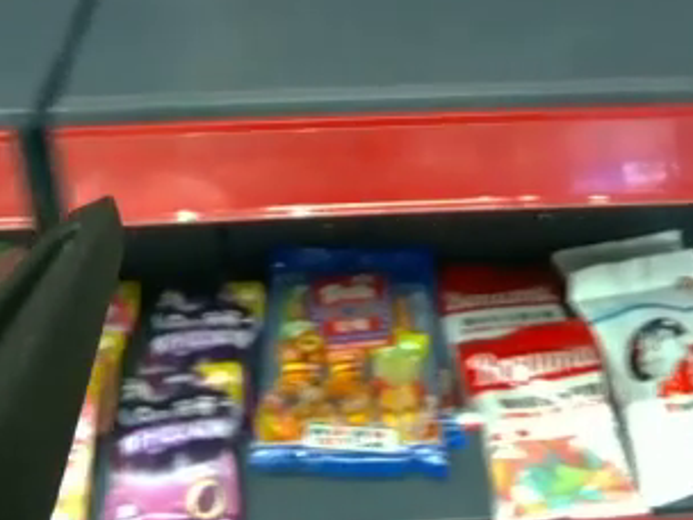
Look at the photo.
<question>Next: point x=612, y=99 or the snack bags at x=349, y=363, which is closer to the camera?</question>
<answer>point x=612, y=99</answer>
<question>Depth comparison between point x=498, y=69 and point x=345, y=409: which is farther?</question>
<answer>point x=345, y=409</answer>
<question>Need depth of point x=539, y=265 from the camera. Use meters. No need to be exact.</question>
<answer>about 0.75 metres</answer>
<question>What's the camera's distance to point x=365, y=140? Use meters. No need to be exact.</question>
<answer>about 0.29 metres</answer>
<question>Tell me how far it is between point x=345, y=409 and the snack bags at x=349, y=363. Use meters. No need to be exact.</question>
<answer>about 0.05 metres</answer>
<question>What's the camera depth reading for point x=115, y=46? Use meters. No need to be exact.</question>
<answer>about 0.33 metres</answer>
<question>depth from camera for point x=90, y=112
Use meters. No need to be exact.</question>
<answer>about 0.29 metres</answer>
<question>In the actual world, point x=365, y=140 is how far from point x=539, y=265? Use meters. No need to be exact.</question>
<answer>about 0.50 metres</answer>
